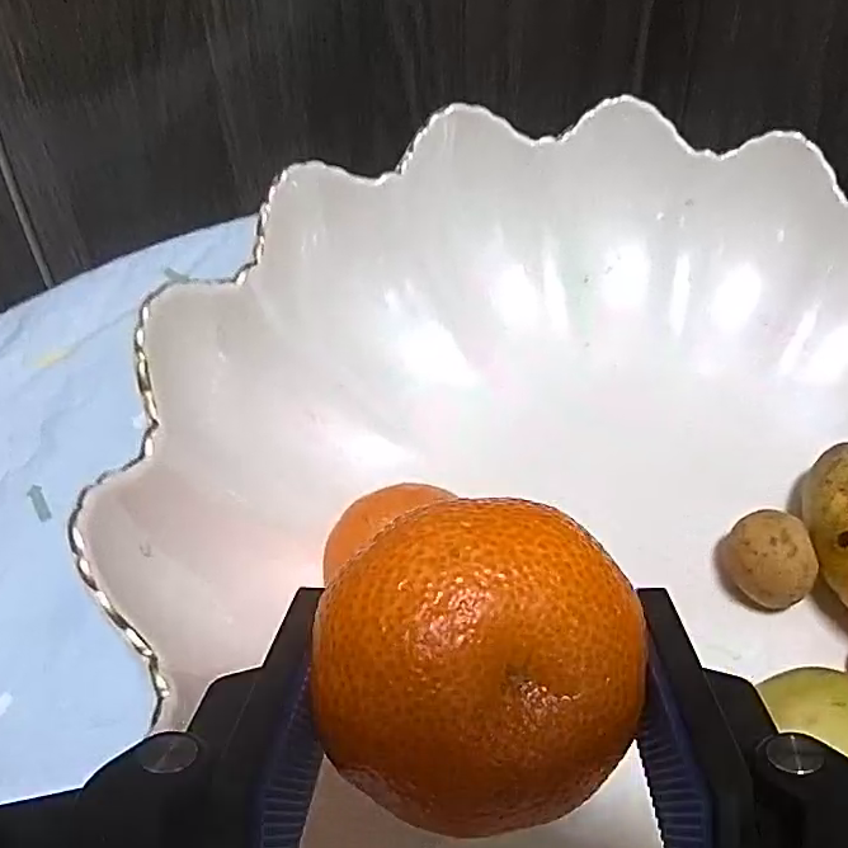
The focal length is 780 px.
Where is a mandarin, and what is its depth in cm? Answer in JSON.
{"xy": [477, 648], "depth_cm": 8.7}
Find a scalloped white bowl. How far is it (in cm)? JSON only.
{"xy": [626, 328], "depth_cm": 26.9}
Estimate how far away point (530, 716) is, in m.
0.085
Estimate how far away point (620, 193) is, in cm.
26.4
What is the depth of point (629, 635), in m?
0.095
